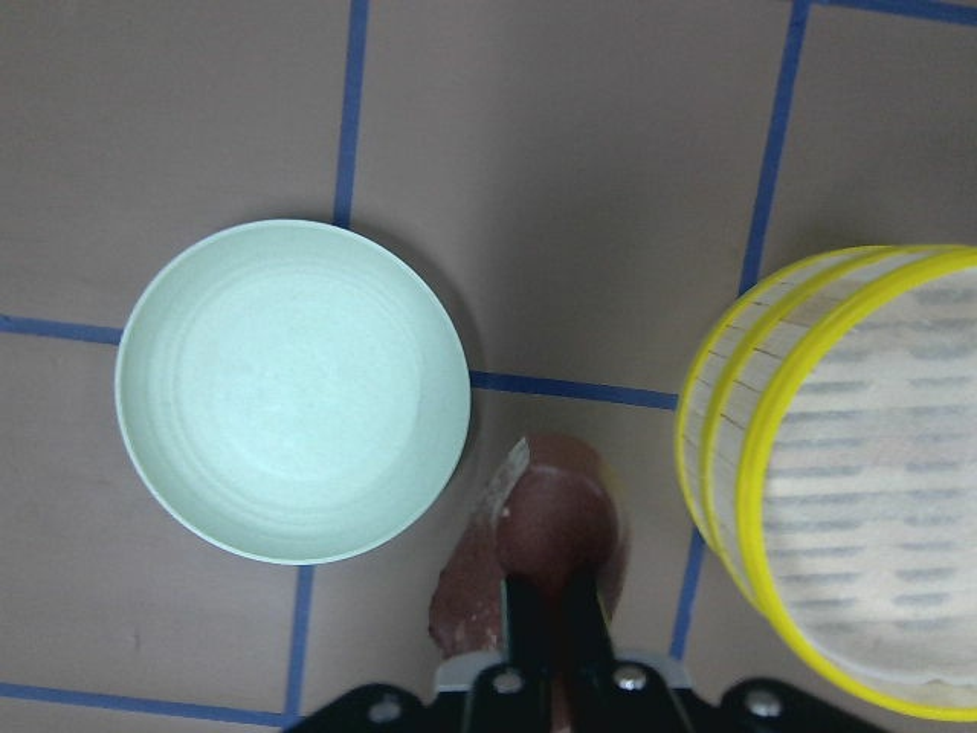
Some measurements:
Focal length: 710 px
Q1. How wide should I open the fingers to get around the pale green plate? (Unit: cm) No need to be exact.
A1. 20cm.

